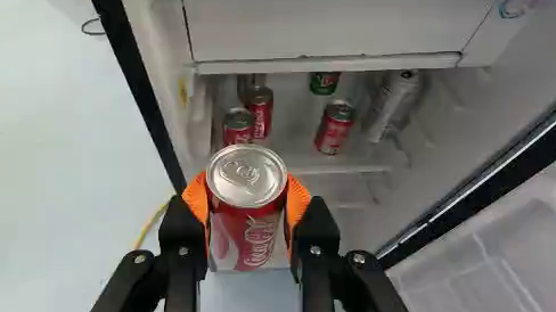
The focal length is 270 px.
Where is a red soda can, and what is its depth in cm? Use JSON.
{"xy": [258, 103], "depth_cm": 50.1}
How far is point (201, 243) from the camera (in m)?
0.135
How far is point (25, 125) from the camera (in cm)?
111.4
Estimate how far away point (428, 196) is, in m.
0.483
